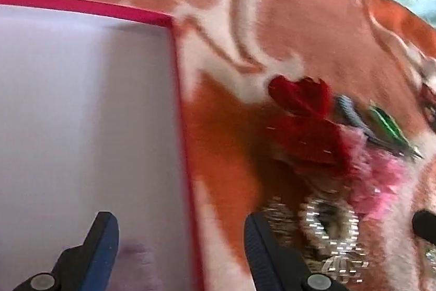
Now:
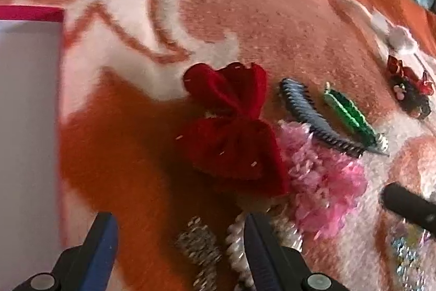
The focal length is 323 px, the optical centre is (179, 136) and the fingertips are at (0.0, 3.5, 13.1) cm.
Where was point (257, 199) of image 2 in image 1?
[323, 182]
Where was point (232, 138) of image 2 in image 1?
[309, 132]
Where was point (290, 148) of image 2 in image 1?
[349, 145]
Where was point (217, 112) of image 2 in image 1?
[295, 113]
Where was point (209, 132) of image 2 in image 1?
[292, 126]
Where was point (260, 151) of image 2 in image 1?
[331, 143]
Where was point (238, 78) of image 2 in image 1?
[309, 89]
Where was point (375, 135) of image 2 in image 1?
[409, 146]
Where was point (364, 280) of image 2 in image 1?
[402, 258]
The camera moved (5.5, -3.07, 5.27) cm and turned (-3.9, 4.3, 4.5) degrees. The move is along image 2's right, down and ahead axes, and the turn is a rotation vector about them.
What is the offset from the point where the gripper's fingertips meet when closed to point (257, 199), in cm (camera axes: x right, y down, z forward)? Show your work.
Same point in image 1: (323, 182)
Lens distortion: noticeable, but triangulation still works here
Without the rotation = (323, 182) rotated by (3.9, -4.3, -4.5) degrees = (296, 149)
Disparity in y = 149 - 199 = -50 px
Pixels from centre = 149 - 136 = 13 px
Depth = (focal length * move down - pixels from centre * move ahead) / disparity = (323 * (-3.07) - 13 * 5.27) / (-50) = (-991.61 - 68.51) / (-50) = -1060.12 / (-50) = 21.2 cm
Right of the camera: about 5.3 cm
Down from the camera: about 4.3 cm
From the fingertips = (right, down, depth) - fingertips = (5.3, 4.3, 21.2) - (0.0, 3.5, 13.1) = (5.3, 0.8, 8.1) cm
Between the fingers? no
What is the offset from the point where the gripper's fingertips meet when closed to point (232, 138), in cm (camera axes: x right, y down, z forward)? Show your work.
Same point in image 1: (309, 132)
Lens distortion: too large to triangulate
Depth by eye: about 21.6 cm
Right of the camera = (x - centre x) * depth / focal length = (232 - 179) * 21.6 / 323 = 3.5 cm
Down from the camera = (y - centre y) * depth / focal length = (138 - 136) * 21.6 / 323 = 0.1 cm
From the fingertips = (right, down, depth) - fingertips = (3.5, 0.1, 21.6) - (0.0, 3.5, 13.1) = (3.5, -3.4, 8.5) cm
Between the fingers? no
